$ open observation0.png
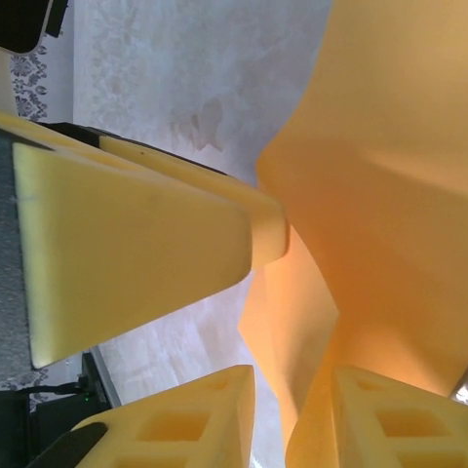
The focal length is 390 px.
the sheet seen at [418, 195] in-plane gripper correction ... 0.032 metres to the right; 0.040 metres up
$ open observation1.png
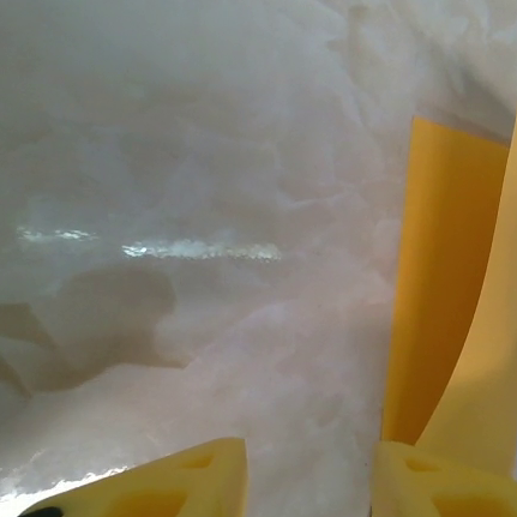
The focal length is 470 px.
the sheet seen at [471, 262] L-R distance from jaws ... 0.065 metres to the right
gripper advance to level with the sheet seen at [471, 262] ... 0.107 metres
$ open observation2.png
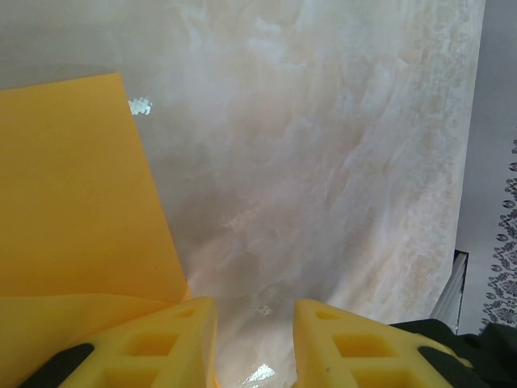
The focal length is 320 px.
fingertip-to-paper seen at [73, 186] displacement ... 0.042 metres to the left; 0.042 metres up; 0.004 metres back
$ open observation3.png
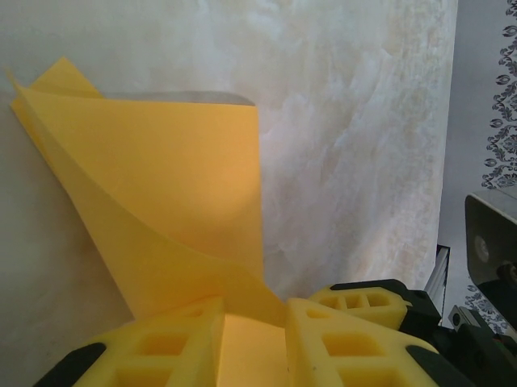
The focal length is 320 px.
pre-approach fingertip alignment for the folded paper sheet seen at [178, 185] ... 0.024 metres to the left; 0.032 metres up
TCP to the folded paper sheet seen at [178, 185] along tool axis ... 0.019 metres
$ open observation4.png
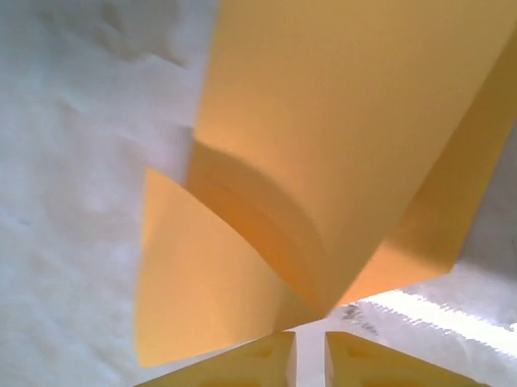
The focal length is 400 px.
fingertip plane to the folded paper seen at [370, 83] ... 0.044 metres
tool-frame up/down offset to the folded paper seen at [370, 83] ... 0.053 metres up
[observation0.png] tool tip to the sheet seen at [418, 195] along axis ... 0.024 metres
